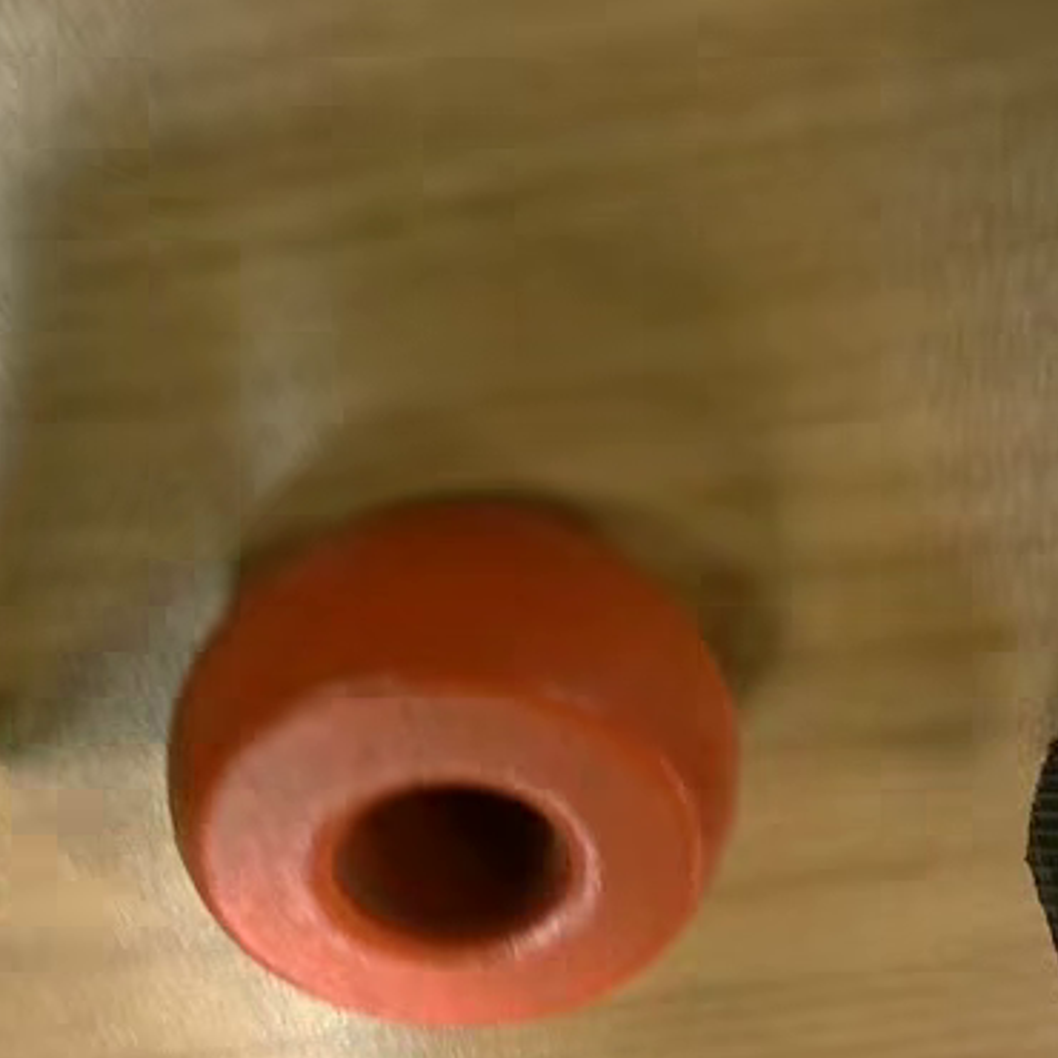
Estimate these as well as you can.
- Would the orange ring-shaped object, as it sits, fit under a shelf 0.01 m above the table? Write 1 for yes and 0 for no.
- 0
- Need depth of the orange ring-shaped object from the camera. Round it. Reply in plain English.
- It's 0.07 m away.
